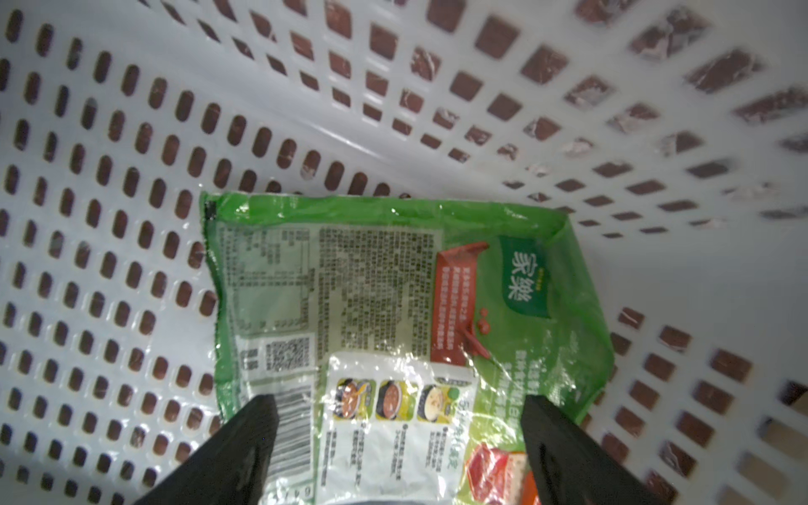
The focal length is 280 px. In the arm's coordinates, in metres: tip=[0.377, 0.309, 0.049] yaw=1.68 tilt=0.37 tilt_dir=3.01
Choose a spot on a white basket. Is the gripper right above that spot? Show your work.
White basket: pixel (694, 240)
Where the gripper would land: (394, 375)
Offset right in the picture ≈ 0.085 m
Offset up in the picture ≈ 0.054 m
Picture right, in the arm's axes = (cos(yaw), sin(yaw)) = (cos(1.68), sin(1.68)) = (-0.109, 0.994)
Picture up, in the arm's axes = (-sin(yaw), cos(yaw)) = (-0.994, -0.109)
Move = offset right * picture right + offset up * picture up = 0.085 * (-0.109, 0.994) + 0.054 * (-0.994, -0.109) = (-0.063, 0.079) m
Target = tip + move = (0.377, 0.309) + (-0.063, 0.079) = (0.314, 0.388) m
Length of the move = sqrt((-0.063)^2 + 0.079^2) = 0.101 m
Lined up (within 0.02 m)? 0.101 >= 0.02, so no
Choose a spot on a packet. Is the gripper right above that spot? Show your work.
Packet: pixel (402, 312)
Where the gripper would land: (394, 375)
Offset right in the picture ≈ 0.004 m
Offset up in the picture ≈ 0.025 m
Picture right, in the arm's axes = (cos(yaw), sin(yaw)) = (cos(1.68), sin(1.68)) = (-0.109, 0.994)
Picture up, in the arm's axes = (-sin(yaw), cos(yaw)) = (-0.994, -0.109)
Move = offset right * picture right + offset up * picture up = 0.004 * (-0.109, 0.994) + 0.025 * (-0.994, -0.109) = (-0.025, 0.001) m
Target = tip + move = (0.377, 0.309) + (-0.025, 0.001) = (0.352, 0.310) m
Length of the move = sqrt((-0.025)^2 + 0.001^2) = 0.025 m
Lined up (within 0.02 m)? 0.025 >= 0.02, so no
